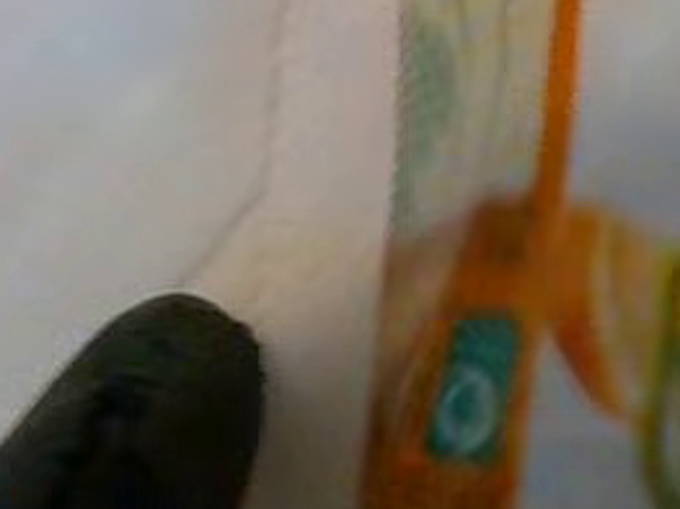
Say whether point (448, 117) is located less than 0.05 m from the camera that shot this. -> no
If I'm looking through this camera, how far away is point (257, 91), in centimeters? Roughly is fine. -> around 11 cm
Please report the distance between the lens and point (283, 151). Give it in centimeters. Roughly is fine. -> around 11 cm
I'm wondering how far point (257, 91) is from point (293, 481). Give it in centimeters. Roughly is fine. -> around 4 cm
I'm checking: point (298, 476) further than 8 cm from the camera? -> yes
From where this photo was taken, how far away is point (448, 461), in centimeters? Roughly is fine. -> around 7 cm
